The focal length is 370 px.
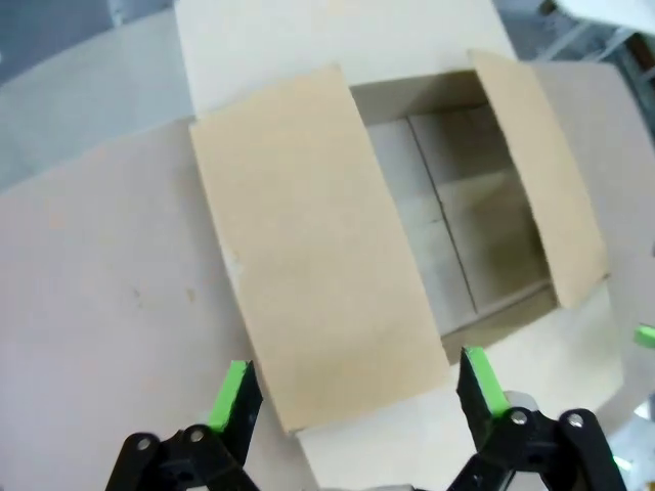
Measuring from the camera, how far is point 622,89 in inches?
20.33

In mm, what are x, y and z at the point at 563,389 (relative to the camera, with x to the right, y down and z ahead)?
(230, 134, 293)

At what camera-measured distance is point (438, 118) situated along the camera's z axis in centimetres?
41.6

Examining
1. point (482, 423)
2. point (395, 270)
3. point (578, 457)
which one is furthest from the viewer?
point (395, 270)

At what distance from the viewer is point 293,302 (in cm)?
24.9

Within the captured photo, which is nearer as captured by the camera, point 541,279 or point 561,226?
point 561,226

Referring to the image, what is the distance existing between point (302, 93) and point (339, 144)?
4.9cm

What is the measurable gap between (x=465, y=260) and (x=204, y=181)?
0.935 feet

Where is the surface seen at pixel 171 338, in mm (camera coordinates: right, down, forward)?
(-154, 86, 339)

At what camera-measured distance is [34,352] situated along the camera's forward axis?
0.309m

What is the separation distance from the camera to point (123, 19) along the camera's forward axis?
125.6 centimetres

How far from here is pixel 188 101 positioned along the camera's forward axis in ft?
4.132

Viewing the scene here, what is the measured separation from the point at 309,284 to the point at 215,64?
19.7 cm

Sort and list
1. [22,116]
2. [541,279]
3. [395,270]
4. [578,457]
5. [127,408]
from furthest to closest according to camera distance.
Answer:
[22,116] → [541,279] → [127,408] → [395,270] → [578,457]

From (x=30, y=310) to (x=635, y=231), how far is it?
2.808ft

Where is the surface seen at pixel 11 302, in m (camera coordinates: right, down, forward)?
(-0.359, 0.058, 0.310)

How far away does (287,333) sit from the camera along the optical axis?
24.8 centimetres

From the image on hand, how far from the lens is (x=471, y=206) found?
0.406 meters

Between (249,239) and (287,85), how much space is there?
11.7cm

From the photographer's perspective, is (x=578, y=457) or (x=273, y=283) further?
(x=273, y=283)

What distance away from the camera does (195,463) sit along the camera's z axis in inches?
3.36

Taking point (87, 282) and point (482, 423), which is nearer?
point (482, 423)

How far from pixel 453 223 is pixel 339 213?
8.00 inches
